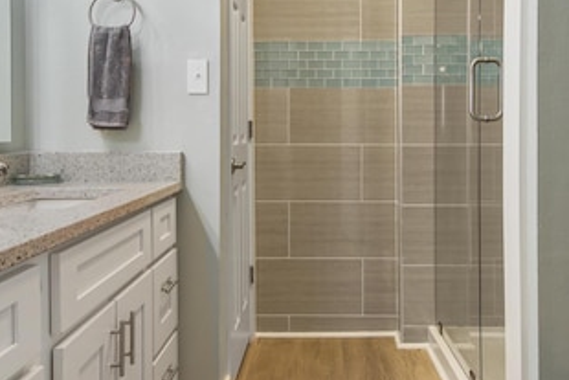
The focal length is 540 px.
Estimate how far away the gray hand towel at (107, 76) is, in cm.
182.9
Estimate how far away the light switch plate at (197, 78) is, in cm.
186.4
